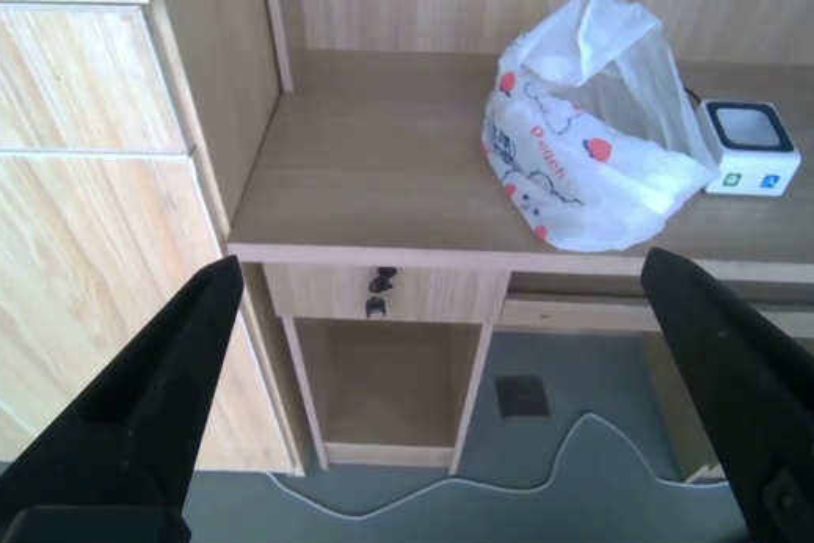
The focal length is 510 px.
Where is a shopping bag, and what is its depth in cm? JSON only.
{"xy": [581, 134], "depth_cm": 49.3}
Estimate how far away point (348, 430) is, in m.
0.957
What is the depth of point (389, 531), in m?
0.949
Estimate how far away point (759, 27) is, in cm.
72.9
